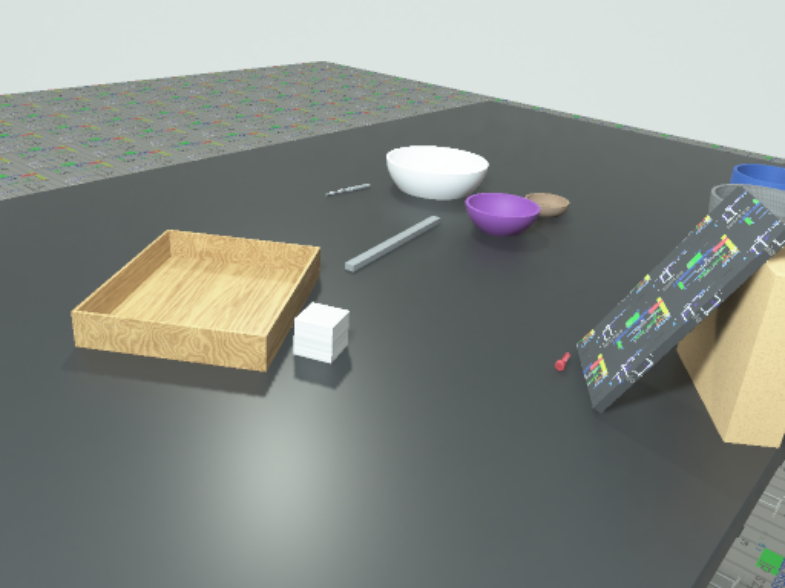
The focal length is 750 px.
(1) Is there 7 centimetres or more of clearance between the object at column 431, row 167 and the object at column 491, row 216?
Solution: No.
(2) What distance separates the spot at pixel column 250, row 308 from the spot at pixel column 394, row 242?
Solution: 20 centimetres.
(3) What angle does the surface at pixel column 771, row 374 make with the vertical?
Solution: 0 degrees.
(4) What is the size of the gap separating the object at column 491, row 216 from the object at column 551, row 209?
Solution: 3 centimetres.
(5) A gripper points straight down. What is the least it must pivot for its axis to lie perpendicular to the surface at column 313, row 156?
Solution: 0 degrees.
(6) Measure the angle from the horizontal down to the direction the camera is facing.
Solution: 26 degrees.
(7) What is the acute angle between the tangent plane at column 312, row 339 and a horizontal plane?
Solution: 90 degrees.
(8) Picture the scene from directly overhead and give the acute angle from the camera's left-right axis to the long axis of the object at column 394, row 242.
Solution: 59 degrees.
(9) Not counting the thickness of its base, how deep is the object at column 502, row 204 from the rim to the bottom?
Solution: 3 centimetres.
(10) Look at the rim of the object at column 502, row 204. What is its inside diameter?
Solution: 8 centimetres.
